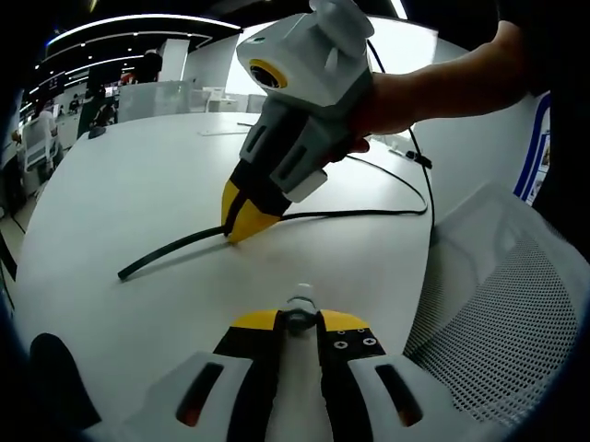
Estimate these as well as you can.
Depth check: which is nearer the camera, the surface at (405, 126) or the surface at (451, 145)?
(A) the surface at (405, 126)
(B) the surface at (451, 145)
A
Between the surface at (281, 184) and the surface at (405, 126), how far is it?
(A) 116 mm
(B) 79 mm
A
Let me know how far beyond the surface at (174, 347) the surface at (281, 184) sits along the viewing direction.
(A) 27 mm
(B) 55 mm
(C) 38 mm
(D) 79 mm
B
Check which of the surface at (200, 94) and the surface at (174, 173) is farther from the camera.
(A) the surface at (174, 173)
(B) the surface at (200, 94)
B
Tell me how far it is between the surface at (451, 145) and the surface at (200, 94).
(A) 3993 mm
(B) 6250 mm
A
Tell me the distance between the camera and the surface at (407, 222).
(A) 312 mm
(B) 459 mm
A
